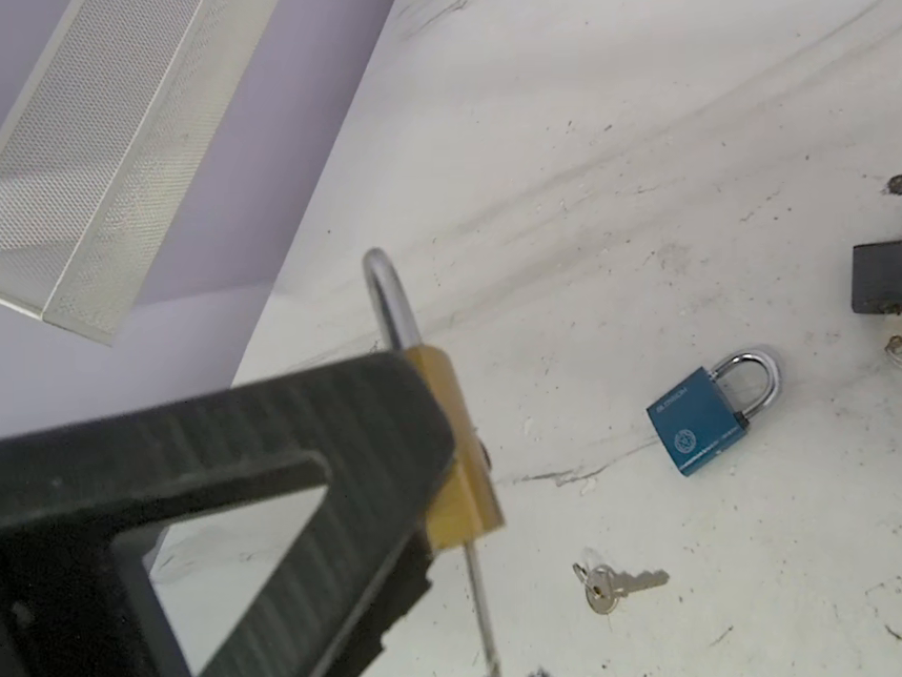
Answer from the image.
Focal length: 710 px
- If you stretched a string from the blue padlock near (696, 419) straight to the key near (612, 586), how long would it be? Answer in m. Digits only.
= 0.085
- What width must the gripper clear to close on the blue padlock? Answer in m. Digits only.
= 0.036
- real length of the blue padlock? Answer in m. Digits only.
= 0.063
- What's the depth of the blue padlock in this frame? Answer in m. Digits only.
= 0.331
